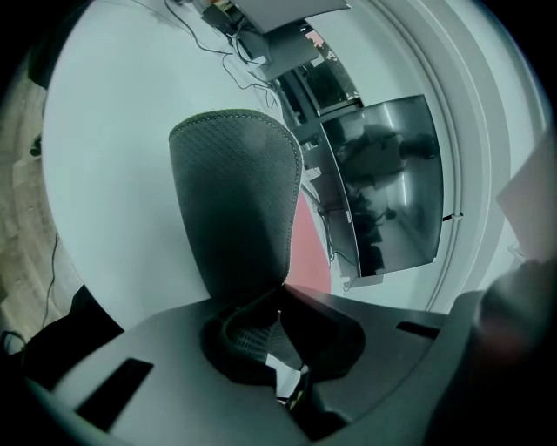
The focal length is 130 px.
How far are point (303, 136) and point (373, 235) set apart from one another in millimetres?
705

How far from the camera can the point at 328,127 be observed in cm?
32.5

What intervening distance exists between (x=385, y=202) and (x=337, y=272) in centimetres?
44.6

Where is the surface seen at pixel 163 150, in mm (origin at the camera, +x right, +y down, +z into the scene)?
(-112, -69, 94)

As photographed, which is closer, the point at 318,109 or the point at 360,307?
the point at 360,307

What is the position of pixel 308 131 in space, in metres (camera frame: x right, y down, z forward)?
(0.188, -0.567, 0.723)

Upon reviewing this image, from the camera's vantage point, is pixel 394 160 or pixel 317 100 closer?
pixel 394 160

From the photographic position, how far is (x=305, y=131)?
73.1 cm

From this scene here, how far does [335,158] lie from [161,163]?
16.18 inches

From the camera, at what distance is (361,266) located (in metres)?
0.495

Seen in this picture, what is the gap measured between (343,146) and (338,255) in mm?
517

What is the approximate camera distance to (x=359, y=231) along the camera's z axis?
17.08 inches

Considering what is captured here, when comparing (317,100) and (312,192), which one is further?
(317,100)

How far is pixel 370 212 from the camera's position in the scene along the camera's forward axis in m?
0.392

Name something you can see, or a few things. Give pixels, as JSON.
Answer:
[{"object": "grey underside", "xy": [233, 192]}]

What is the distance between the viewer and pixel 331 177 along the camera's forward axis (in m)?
0.484

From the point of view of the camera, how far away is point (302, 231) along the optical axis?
0.304 metres

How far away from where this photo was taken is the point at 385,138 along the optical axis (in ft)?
0.915
